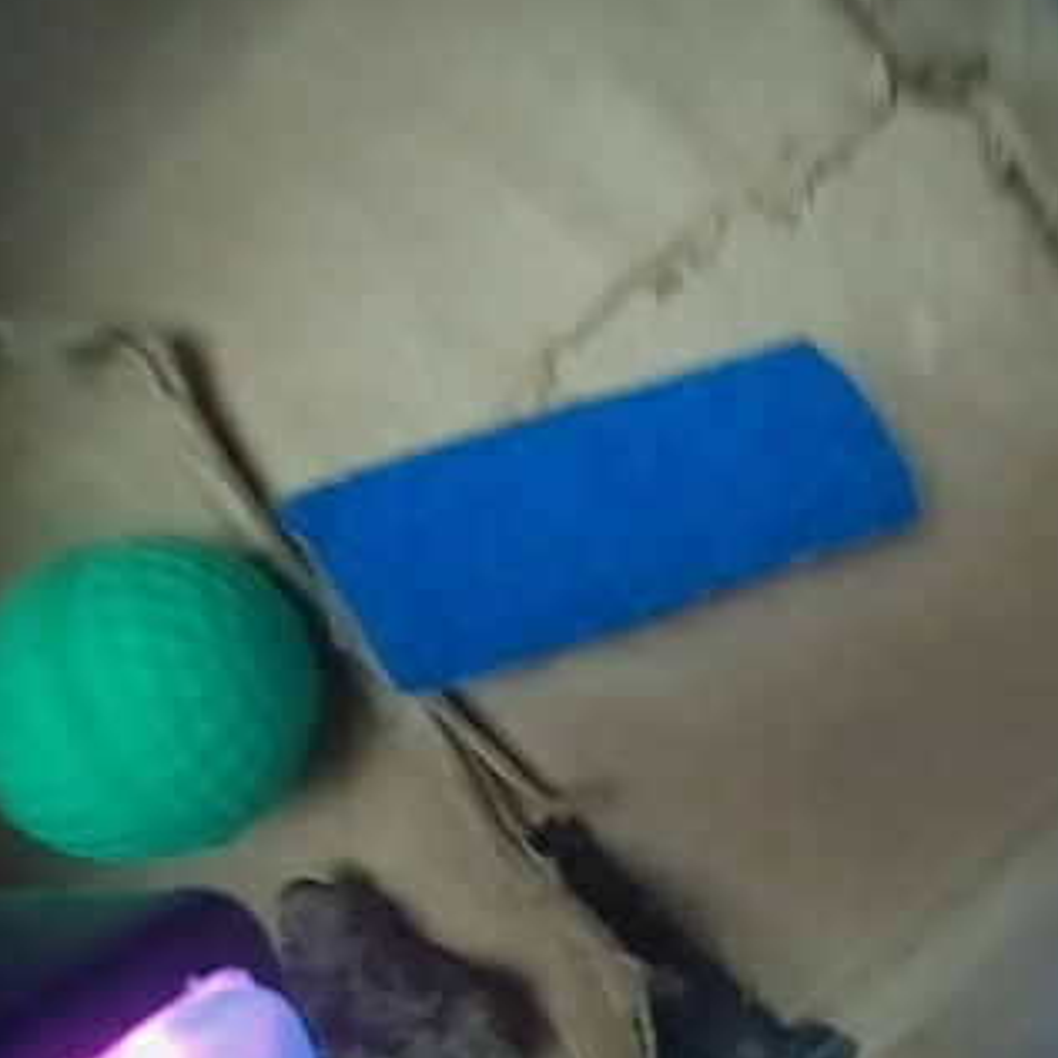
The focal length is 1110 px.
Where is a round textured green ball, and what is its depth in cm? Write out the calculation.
Location: (138, 694)
Edge pixels: (138, 540), (138, 858)
Size in the image = 858 - 540 = 318 px
Physical size ≈ 3.7 cm
Depth = focal length * physical size / size in the image = 1110 * 3.7 / 318 = 12.9 cm
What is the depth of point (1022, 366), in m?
0.148
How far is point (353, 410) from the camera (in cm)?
15.2
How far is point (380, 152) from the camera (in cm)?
14.9
